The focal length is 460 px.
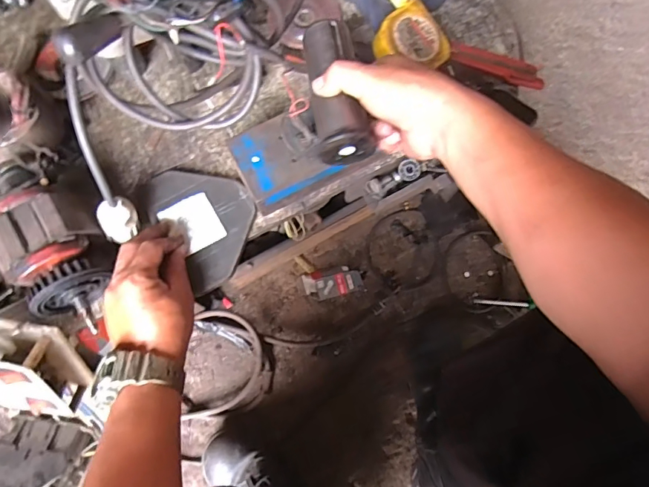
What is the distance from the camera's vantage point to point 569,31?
0.932 meters

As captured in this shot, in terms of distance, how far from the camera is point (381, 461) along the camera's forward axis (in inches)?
28.38

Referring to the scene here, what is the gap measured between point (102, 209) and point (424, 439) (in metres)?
0.493

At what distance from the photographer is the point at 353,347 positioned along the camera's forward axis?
0.767 metres

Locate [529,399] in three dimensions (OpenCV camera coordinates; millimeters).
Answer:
(208, 157, 462)

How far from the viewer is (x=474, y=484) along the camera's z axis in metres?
0.567

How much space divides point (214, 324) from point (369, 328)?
0.259 metres

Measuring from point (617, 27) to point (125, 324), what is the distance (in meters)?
1.071

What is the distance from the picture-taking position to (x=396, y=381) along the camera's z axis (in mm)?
754

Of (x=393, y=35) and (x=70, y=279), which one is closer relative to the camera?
(x=70, y=279)

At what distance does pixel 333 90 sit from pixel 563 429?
372mm

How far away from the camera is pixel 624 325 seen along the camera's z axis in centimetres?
27.7

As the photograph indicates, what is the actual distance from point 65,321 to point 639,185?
3.158 feet

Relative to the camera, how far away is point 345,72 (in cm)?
38.1

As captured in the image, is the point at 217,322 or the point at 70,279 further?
the point at 217,322

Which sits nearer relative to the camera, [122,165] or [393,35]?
[393,35]

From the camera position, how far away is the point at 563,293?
0.305m

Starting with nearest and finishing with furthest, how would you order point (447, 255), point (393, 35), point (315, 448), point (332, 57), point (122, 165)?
1. point (332, 57)
2. point (393, 35)
3. point (122, 165)
4. point (315, 448)
5. point (447, 255)

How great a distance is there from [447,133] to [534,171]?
7.9 cm

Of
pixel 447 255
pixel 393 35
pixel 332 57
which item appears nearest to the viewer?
pixel 332 57

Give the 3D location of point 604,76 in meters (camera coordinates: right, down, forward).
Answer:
(0.556, -0.331, 0.908)

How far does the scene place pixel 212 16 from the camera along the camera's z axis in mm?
358

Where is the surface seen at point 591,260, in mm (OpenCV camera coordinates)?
(167, 11, 286)
